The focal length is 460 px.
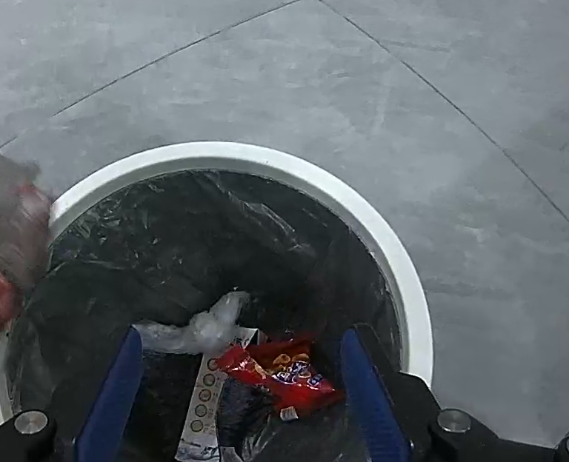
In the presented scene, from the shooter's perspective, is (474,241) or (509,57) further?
(509,57)

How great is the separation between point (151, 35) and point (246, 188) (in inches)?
23.36

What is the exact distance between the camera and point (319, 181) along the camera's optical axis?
274 mm

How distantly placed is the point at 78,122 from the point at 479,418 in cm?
68.2

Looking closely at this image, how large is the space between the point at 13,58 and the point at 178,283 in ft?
2.32

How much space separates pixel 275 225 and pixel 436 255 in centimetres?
28.9

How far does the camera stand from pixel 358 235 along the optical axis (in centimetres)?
26.5

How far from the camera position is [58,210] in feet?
0.82

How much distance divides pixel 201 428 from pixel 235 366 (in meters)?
0.06

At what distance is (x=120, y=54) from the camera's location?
0.72 m

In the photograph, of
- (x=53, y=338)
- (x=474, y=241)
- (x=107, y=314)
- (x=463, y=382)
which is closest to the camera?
(x=53, y=338)

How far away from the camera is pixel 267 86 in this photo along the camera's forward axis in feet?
2.19

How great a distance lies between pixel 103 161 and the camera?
1.979ft

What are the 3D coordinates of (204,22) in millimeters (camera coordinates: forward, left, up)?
(755, 139, 376)

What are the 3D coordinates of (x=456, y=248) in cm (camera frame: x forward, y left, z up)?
(53.4, -21.1, -2.2)

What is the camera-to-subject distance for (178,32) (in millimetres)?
742

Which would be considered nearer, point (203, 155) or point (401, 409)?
point (401, 409)

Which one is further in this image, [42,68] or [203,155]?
[42,68]

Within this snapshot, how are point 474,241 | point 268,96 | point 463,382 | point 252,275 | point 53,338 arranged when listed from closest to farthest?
point 53,338
point 252,275
point 463,382
point 474,241
point 268,96

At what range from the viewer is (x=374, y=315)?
10.72 inches

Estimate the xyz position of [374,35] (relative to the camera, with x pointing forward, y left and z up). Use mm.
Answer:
(728, -161, 333)

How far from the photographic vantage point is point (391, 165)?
59.4 centimetres

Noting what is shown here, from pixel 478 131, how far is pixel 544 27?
0.40 metres
